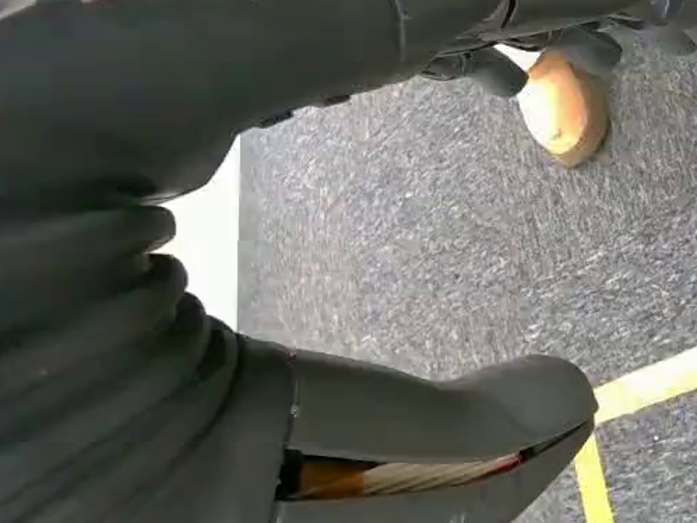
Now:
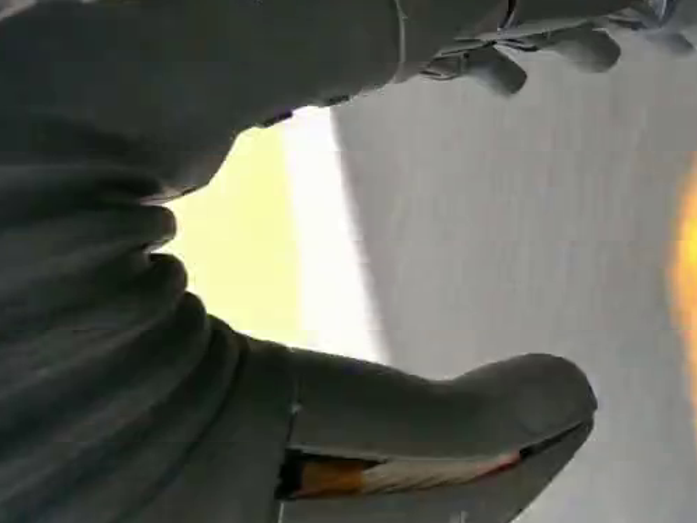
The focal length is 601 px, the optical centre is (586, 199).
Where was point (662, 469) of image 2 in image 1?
out of view
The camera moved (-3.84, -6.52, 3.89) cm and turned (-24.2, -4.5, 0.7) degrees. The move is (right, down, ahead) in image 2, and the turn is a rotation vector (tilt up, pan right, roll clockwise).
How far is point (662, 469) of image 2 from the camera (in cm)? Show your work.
Same point in image 1: out of view, so can't triangulate
Depth ~ 68.8 cm
